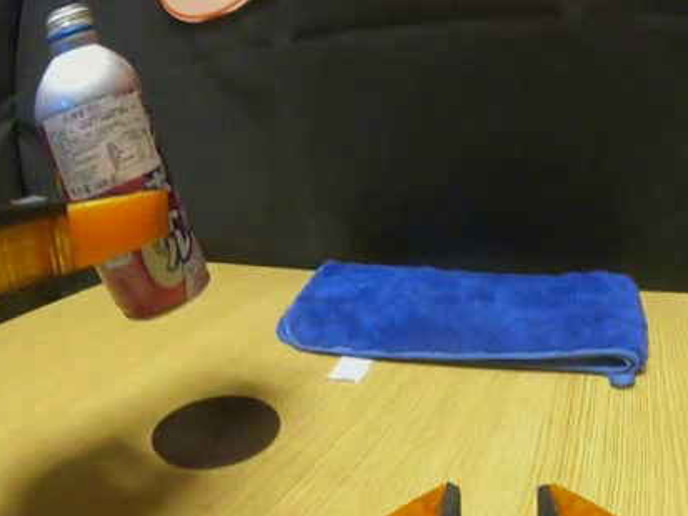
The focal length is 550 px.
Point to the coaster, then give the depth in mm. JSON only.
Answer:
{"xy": [217, 430], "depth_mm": 344}

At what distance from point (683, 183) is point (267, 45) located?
0.48m

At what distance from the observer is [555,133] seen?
456 millimetres

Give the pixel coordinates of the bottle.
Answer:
(102, 148)

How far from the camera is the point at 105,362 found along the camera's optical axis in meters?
0.48

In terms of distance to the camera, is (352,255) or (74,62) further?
(352,255)

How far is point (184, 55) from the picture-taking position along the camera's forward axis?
0.65 meters

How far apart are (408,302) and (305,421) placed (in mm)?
198

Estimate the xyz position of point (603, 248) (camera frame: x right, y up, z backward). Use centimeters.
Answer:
(25.3, 1.1, -47.6)

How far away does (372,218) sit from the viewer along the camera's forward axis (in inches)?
23.75

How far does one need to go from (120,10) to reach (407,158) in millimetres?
534

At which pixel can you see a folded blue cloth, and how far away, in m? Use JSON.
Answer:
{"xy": [463, 318], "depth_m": 0.454}

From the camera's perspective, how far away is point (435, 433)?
0.31 metres

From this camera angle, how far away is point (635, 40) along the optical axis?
379 millimetres

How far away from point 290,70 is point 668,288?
0.49 m

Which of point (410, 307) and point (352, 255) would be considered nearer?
point (410, 307)

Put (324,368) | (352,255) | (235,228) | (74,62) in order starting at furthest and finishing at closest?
(235,228) > (352,255) > (324,368) > (74,62)

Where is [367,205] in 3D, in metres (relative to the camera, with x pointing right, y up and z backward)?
(0.025, 0.067, -0.599)

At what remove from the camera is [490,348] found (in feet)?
1.30

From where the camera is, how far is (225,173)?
0.69 meters
